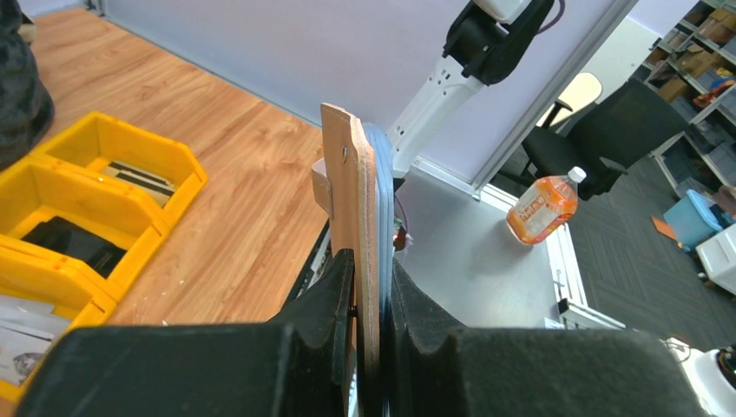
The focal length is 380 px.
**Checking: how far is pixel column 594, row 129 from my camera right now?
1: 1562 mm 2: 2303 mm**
2

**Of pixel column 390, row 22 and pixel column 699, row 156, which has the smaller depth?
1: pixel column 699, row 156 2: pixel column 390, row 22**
2

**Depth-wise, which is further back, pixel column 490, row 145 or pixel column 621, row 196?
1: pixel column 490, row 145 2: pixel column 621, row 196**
2

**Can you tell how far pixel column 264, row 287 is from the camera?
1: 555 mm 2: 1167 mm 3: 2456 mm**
1

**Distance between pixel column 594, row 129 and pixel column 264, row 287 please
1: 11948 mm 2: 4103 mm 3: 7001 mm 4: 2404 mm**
4

